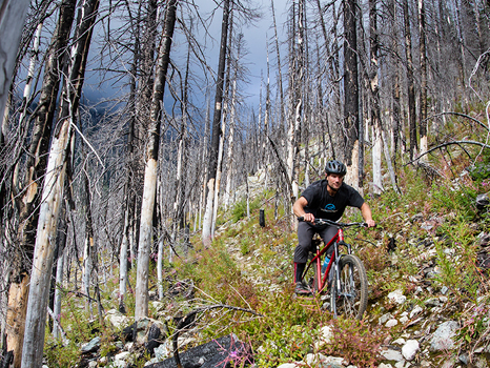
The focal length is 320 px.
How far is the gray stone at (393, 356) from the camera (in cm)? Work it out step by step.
Edges: (380, 352), (403, 357)
True size ≈ 23.8 cm
Size in pixels = √((403 - 380)² + (357 - 352)²) = 24 px
Distance from the camera = focal length · true size / size in pixels = 320 · 23.8 / 24 = 317.3 cm
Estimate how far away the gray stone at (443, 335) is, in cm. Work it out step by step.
Edges: (444, 321), (444, 350)
True size ≈ 27.3 cm
Size in pixels = 350 - 321 = 29 px
Distance from the camera = focal length · true size / size in pixels = 320 · 27.3 / 29 = 301.2 cm
